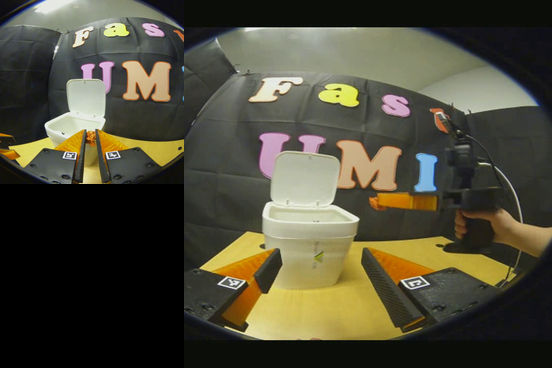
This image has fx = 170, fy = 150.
Say which is more distant from the camera: the spot at (431,282) or the spot at (414,181). Reply in plain English.
From the camera's viewpoint, the farther of the spot at (431,282) and the spot at (414,181) is the spot at (414,181).

Please determine how far apart the white bin at (309,250) and the spot at (236,242) are. Reply in plain English.
In the real scene, the white bin at (309,250) and the spot at (236,242) are separated by 43.3 cm, point to point.

Could you estimate how far the white bin at (309,250) is from the camera? Reply in plain English.
The white bin at (309,250) has a depth from the camera of 29.8 cm.

The spot at (425,238) is how far from the spot at (414,181)? Reply in plain English.
The segment joining the spot at (414,181) and the spot at (425,238) has a length of 43.1 cm.

Along the viewing direction, how far away is the spot at (236,242)? Reply in plain English.
The depth at the spot at (236,242) is 44.6 cm.

